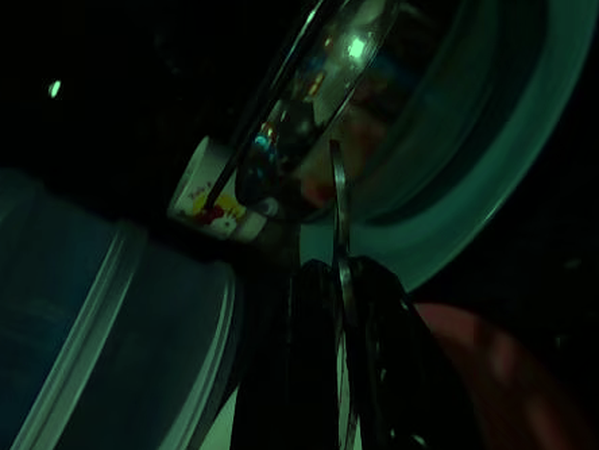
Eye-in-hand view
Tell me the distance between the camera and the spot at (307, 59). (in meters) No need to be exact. Roughly 0.32 meters.
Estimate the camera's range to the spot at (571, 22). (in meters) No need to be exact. Roughly 0.20 meters.
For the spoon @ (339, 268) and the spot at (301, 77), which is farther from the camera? The spot at (301, 77).
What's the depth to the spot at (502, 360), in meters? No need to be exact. Roughly 0.16 meters.
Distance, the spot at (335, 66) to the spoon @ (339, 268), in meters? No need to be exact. Roughly 0.24 meters.
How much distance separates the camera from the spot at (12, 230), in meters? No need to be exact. Roughly 0.41 meters.
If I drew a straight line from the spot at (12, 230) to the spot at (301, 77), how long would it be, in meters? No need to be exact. Roughly 0.25 meters.
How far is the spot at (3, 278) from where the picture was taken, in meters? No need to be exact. Roughly 0.42 meters.
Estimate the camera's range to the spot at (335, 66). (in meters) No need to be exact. Roughly 0.31 meters.
